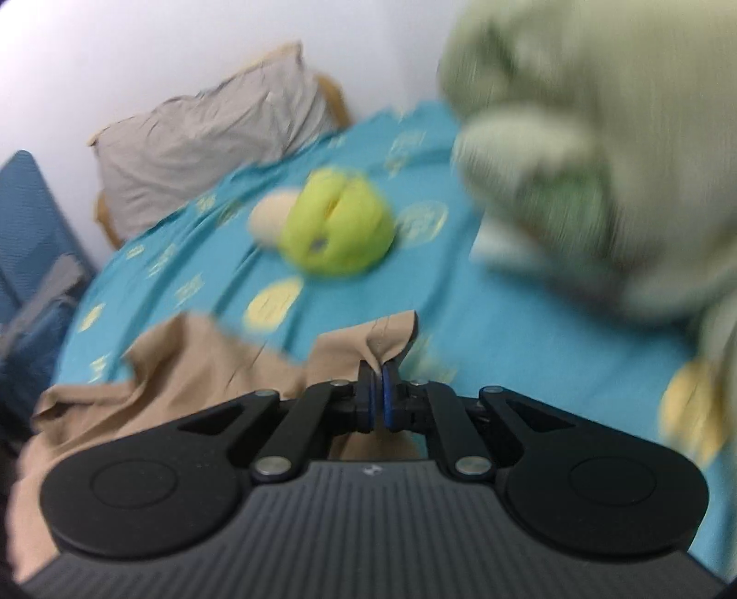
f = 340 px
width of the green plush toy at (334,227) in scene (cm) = 12.9
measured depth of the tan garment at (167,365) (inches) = 9.1
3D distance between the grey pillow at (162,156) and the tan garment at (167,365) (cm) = 73.0
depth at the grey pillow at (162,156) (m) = 0.710
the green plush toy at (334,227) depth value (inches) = 13.6
